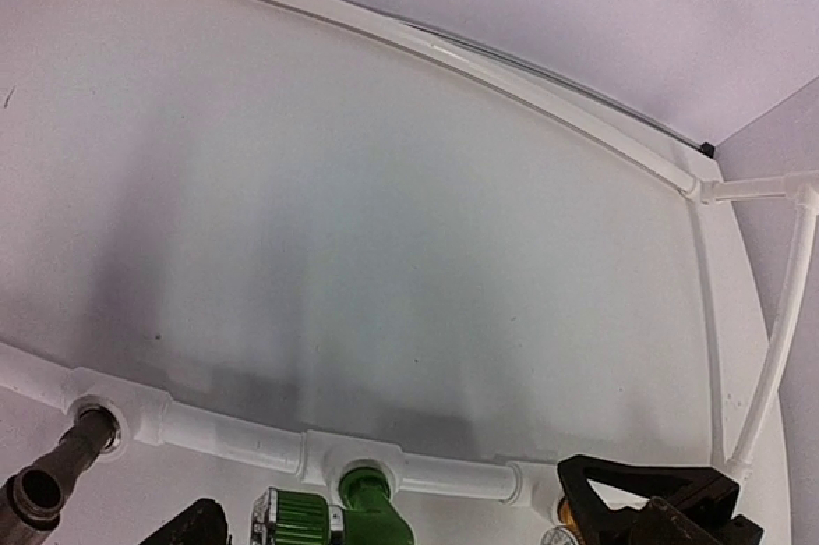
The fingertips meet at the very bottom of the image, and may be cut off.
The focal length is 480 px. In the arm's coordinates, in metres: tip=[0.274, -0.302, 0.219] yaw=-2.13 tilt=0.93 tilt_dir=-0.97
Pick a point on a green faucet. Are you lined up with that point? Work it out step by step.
Green faucet: at (302, 534)
Going straight down, the gripper lands at: (318, 498)
Offset right in the image ≈ -0.008 m
Offset up in the image ≈ -0.015 m
Image right, in the arm's axes = (cos(yaw), sin(yaw)) = (cos(-2.13), sin(-2.13)) = (-0.531, -0.848)
Image up, in the arm's axes = (-sin(yaw), cos(yaw)) = (0.848, -0.531)
Move = offset right · image right + offset up · image up = -0.008 · (-0.531, -0.848) + (-0.015) · (0.848, -0.531) = (-0.008, 0.015) m
New position = tip + move = (0.274, -0.302) + (-0.008, 0.015) = (0.266, -0.287) m
Length of the move = √((-0.008)² + 0.015²) = 0.017 m
Lined up (within 0.02 m)? 0.017 < 0.02, so yes
